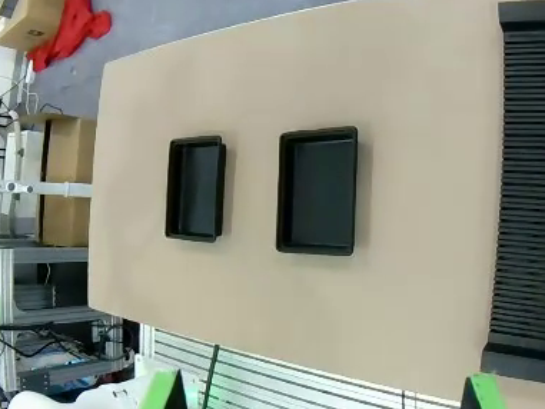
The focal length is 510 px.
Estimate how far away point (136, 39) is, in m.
2.422
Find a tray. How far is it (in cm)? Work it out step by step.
Location: (318, 160)
Endpoints: (279, 189), (355, 192)
Apparent size = √((355 - 279)² + (192 - 189)²) = 76 px
Real size ≈ 12.4 cm
Distance from the camera = focal length · real size / apparent size = 510 · 12.4 / 76 = 83.2 cm
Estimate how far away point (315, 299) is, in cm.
80.6
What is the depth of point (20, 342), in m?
2.149
